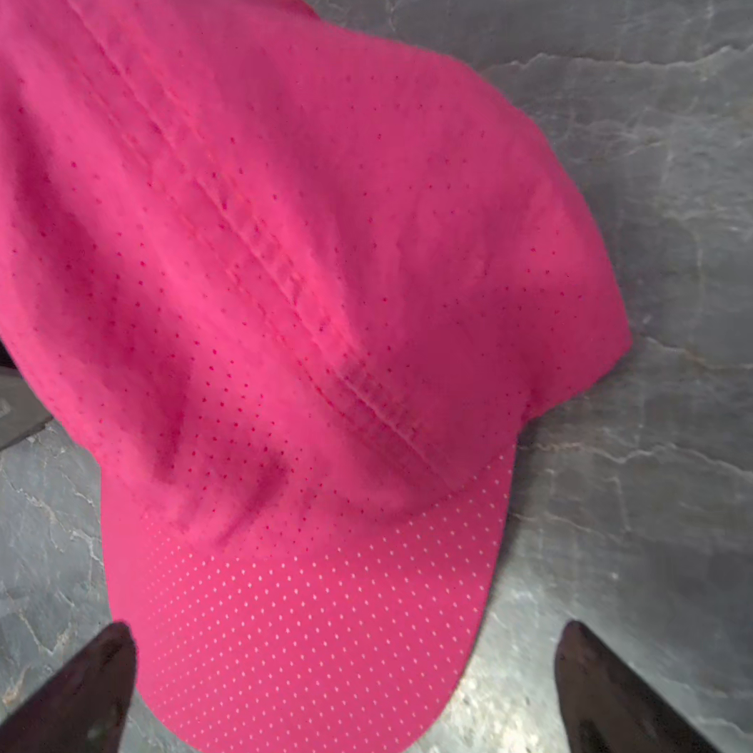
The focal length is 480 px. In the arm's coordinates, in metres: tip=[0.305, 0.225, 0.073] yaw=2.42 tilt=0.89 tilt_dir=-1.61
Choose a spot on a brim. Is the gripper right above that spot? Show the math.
Brim: pixel (305, 658)
Where the gripper would land: (466, 597)
Gap right in the image ≈ -0.062 m
Gap up in the image ≈ -0.028 m
Image right, in the arm's axes = (cos(yaw), sin(yaw)) = (cos(2.42), sin(2.42)) = (-0.751, 0.661)
Image up, in the arm's axes = (-sin(yaw), cos(yaw)) = (-0.661, -0.751)
Move = gap right × image right + gap up × image up = -0.062 × (-0.751, 0.661) + (-0.028) × (-0.661, -0.751) = (0.065, -0.020) m
Target = tip + move = (0.305, 0.225) + (0.065, -0.020) = (0.370, 0.205) m
Length of the move = √(0.065² + (-0.020)²) = 0.068 m
Lined up (within 0.02 m)? 0.068 ≥ 0.02, so no
